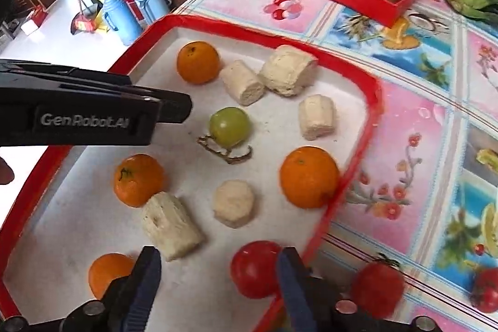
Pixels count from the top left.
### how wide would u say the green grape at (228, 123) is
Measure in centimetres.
2.7 cm

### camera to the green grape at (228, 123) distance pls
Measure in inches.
7.1 in

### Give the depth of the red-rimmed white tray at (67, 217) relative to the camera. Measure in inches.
8.2 in

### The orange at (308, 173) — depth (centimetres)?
14.9 cm

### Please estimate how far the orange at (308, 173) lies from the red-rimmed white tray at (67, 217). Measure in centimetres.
18.6 cm

